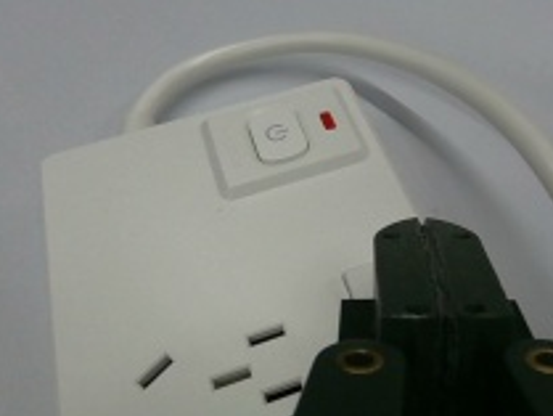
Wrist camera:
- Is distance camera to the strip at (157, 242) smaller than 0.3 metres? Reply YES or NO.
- YES.
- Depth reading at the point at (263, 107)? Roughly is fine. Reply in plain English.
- Measured from the camera, the point at (263, 107) is 0.16 metres away.
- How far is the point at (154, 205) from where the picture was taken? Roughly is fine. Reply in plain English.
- By my estimate, the point at (154, 205) is 0.15 metres from the camera.
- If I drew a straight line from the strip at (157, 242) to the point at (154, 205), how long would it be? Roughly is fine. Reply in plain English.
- The strip at (157, 242) and the point at (154, 205) sit about 0.01 metres from each other.
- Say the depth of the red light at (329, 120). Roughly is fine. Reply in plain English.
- The red light at (329, 120) is at a depth of 0.15 metres.
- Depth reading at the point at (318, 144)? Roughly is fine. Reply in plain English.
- The point at (318, 144) is at a depth of 0.15 metres.
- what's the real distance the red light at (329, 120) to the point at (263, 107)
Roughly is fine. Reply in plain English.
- The distance separating the red light at (329, 120) and the point at (263, 107) is roughly 0.02 metres.
